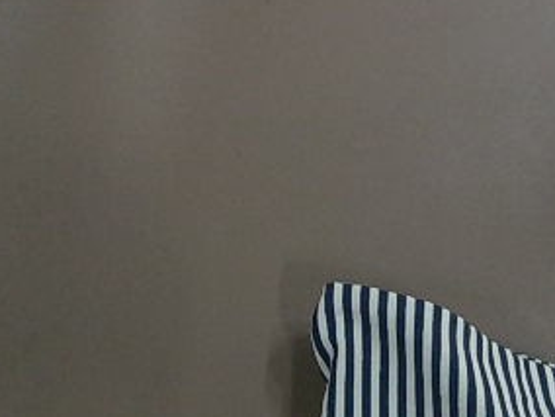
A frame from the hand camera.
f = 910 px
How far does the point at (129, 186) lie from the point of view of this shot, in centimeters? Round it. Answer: 36 cm from the camera.
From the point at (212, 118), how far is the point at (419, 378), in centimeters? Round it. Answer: About 13 cm.
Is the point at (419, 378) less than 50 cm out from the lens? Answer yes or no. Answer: yes
